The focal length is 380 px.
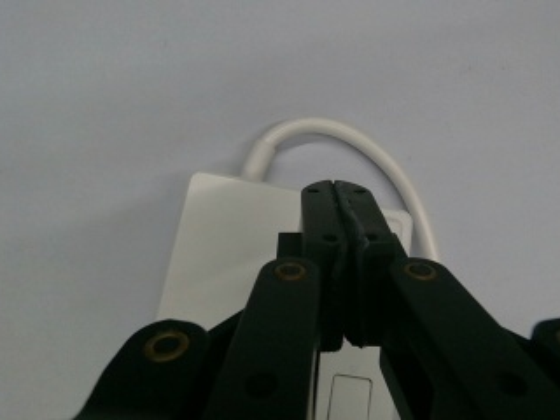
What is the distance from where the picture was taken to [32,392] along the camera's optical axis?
0.145 meters

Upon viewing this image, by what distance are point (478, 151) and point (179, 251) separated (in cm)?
14.6

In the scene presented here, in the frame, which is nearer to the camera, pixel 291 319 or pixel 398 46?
pixel 291 319

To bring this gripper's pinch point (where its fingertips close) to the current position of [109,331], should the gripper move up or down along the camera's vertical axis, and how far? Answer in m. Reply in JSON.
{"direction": "down", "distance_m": 0.040}

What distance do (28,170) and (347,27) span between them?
0.159m

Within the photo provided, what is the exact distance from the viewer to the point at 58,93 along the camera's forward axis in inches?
6.70

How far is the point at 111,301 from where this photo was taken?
15.4 centimetres

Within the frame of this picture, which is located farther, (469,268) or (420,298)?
(469,268)

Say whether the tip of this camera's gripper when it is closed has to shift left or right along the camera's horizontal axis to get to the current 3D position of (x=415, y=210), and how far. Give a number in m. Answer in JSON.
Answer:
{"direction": "right", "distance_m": 0.041}

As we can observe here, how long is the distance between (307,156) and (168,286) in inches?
3.19

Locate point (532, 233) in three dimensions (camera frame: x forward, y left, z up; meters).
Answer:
(0.173, -0.121, -0.011)

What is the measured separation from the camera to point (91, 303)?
0.153 meters

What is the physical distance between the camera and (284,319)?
0.061 metres

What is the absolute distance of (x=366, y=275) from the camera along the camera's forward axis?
78mm

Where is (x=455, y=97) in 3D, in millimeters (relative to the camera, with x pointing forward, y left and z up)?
(185, -89, 57)

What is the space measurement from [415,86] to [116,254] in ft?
0.517

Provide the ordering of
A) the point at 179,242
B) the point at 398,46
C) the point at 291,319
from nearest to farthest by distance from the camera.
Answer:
1. the point at 291,319
2. the point at 179,242
3. the point at 398,46

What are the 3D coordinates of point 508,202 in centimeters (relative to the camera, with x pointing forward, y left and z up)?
(17.5, -11.0, 0.4)

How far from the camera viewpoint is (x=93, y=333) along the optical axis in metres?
0.151

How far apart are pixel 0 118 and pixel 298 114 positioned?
0.125m

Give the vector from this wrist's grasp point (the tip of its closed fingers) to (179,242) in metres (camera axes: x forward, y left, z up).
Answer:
(0.023, 0.052, -0.004)

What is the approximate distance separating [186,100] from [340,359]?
127 mm

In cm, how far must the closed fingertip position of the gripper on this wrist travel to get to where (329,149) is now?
7.0

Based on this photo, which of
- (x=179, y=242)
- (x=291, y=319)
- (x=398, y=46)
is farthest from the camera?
(x=398, y=46)

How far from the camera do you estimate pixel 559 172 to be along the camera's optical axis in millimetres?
181

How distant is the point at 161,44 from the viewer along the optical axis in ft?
0.587
